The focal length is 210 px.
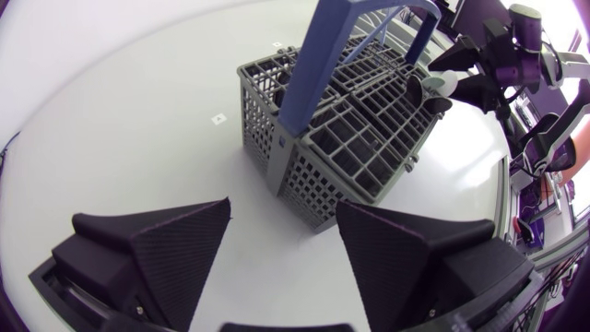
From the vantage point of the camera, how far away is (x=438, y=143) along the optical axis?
1.093ft

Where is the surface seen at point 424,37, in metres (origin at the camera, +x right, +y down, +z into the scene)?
(0.169, -0.138, 0.187)

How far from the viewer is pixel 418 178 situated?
0.28 m

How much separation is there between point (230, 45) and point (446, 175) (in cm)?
48.8

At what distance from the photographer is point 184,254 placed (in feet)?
0.20

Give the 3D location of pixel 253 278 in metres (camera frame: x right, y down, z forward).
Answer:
(-0.033, 0.130, 0.181)

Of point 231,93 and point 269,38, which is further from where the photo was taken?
point 269,38

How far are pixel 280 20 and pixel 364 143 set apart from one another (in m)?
0.49

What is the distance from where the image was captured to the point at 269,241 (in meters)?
0.21

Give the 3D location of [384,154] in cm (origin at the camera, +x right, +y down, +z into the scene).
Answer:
(7.2, 0.3, 14.1)

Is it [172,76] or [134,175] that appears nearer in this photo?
[134,175]

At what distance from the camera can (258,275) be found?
0.18 meters

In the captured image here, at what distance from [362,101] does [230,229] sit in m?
0.18

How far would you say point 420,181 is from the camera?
277 millimetres

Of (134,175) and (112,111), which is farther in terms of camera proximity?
(112,111)

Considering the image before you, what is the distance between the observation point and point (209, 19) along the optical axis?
443 millimetres

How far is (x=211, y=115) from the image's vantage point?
11.04 inches

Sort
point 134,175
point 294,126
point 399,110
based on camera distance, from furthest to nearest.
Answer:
point 134,175 → point 399,110 → point 294,126

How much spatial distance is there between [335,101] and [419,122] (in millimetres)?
89

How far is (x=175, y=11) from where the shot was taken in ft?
1.33

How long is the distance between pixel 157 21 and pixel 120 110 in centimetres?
30.2

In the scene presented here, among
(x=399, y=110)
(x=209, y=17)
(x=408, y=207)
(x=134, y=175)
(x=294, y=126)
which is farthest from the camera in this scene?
(x=209, y=17)

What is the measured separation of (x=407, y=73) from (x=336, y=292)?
264 millimetres
